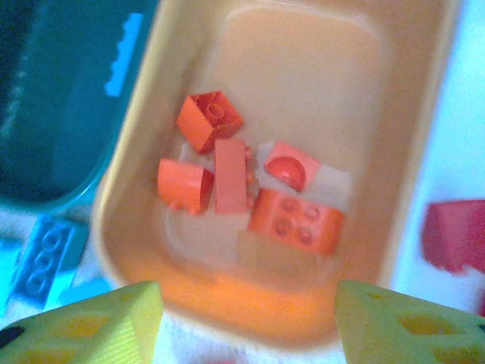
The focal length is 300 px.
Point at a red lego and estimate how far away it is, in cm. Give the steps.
Pixel: (453, 230)
Edges: (453, 202), (453, 271)
Span in the image = 271 - 202 = 69 px
True span ≈ 4.1 cm
Depth = focal length * true span / span in the image = 300 * 4.1 / 69 = 17.8 cm
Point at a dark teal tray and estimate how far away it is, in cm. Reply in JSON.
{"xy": [66, 91], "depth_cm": 25.2}
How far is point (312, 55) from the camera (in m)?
0.226
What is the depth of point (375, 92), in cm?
21.5
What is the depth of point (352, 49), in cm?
22.1
